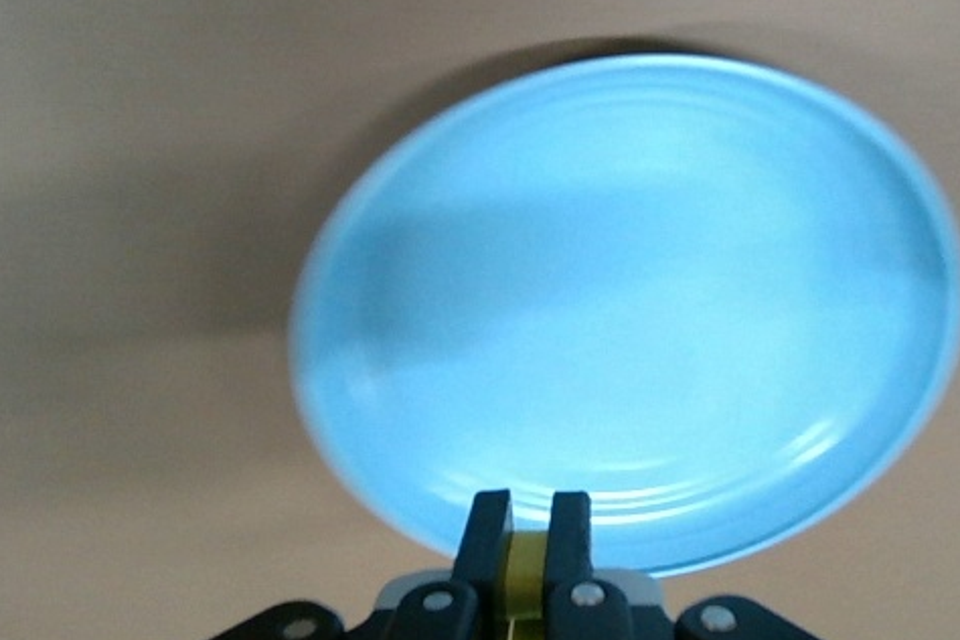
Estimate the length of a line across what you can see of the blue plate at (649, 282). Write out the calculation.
Physical size ≈ 19.2 cm
Edges: (303, 276), (959, 344)
Size in pixels = √((959 - 303)² + (344 - 276)²) = 660 px
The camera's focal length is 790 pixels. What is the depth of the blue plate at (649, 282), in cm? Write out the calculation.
Depth = focal length · physical size / size in pixels = 790 · 19.2 / 660 = 23.0 cm
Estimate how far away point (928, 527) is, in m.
0.325
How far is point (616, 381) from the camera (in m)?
0.264
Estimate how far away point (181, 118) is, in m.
0.207
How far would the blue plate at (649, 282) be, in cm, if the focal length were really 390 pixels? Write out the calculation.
Depth = focal length · physical size / size in pixels = 390 · 19.2 / 660 = 11.3 cm
